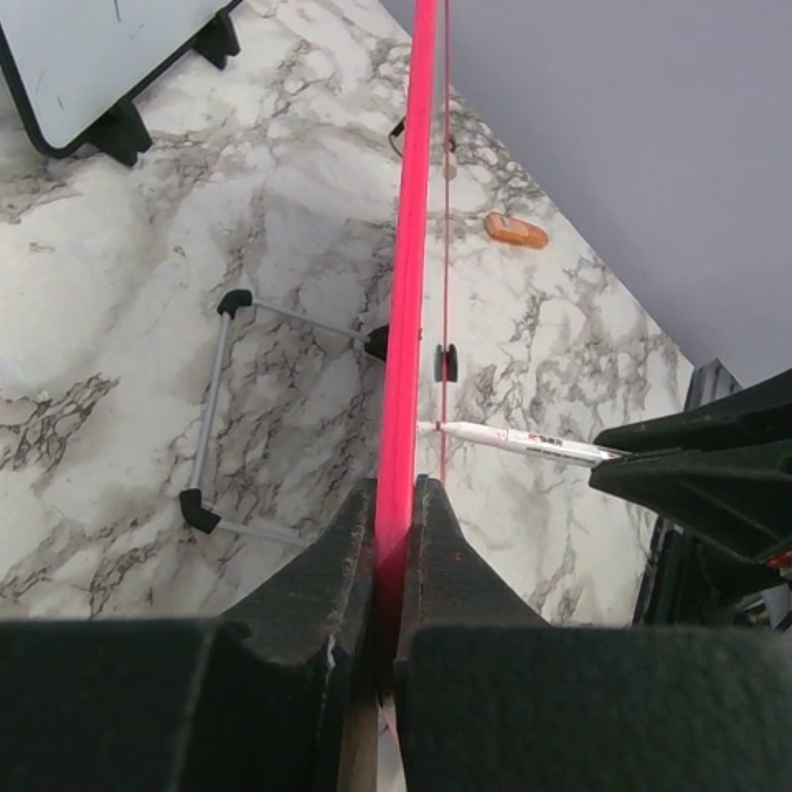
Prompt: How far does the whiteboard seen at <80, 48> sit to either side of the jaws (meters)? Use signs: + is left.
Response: 0.182

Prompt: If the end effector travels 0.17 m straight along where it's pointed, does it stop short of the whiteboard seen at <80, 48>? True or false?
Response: true

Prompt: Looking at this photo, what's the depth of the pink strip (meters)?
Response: 0.124

